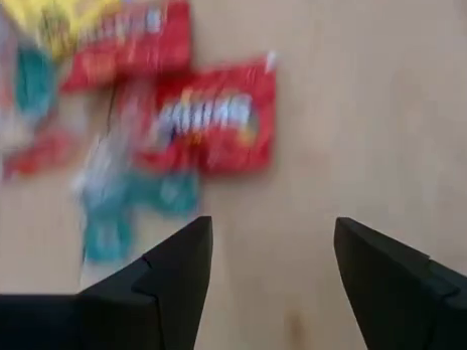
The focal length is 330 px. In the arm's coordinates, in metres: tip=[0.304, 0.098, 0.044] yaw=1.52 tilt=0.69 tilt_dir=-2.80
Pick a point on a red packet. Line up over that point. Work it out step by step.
Red packet: at (137, 43)
Where the gripper would land: (299, 237)
Offset right in the image ≈ -0.086 m
Offset up in the image ≈ 0.109 m
Image right, in the arm's axes = (cos(yaw), sin(yaw)) = (cos(1.52), sin(1.52)) = (0.051, 0.999)
Image up, in the arm's axes = (-sin(yaw), cos(yaw)) = (-0.999, 0.051)
Move = offset right × image right + offset up × image up = -0.086 × (0.051, 0.999) + 0.109 × (-0.999, 0.051) = (-0.113, -0.080) m
New position = tip + move = (0.304, 0.098) + (-0.113, -0.080) = (0.191, 0.018) m
Length of the move = √((-0.113)² + (-0.080)²) = 0.138 m
Lined up before the move (within 0.02 m)? 0.138 ≥ 0.02, so no
